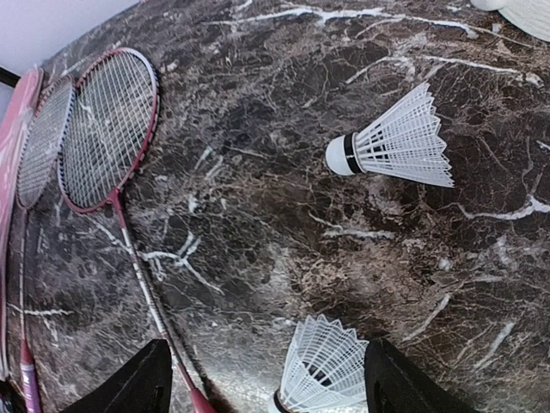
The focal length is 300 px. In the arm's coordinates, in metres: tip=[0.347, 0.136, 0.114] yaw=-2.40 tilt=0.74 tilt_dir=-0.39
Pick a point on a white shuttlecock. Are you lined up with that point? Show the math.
White shuttlecock: pixel (400, 145)
Where the gripper would land, going straight down: (324, 314)
Error right in the picture ≈ 0.055 m
Error up in the picture ≈ 0.094 m
Picture right, in the arm's axes = (cos(yaw), sin(yaw)) = (cos(-2.40), sin(-2.40)) = (-0.737, -0.675)
Picture up, in the arm's axes = (-sin(yaw), cos(yaw)) = (0.675, -0.737)
Move = error right × picture right + error up × picture up = 0.055 × (-0.737, -0.675) + 0.094 × (0.675, -0.737) = (0.023, -0.106) m
New position = tip + move = (0.347, 0.136) + (0.023, -0.106) = (0.370, 0.030) m
Distance to move = √(0.023² + (-0.106)²) = 0.108 m
Lined up (within 0.02 m)? 0.108 ≥ 0.02, so no
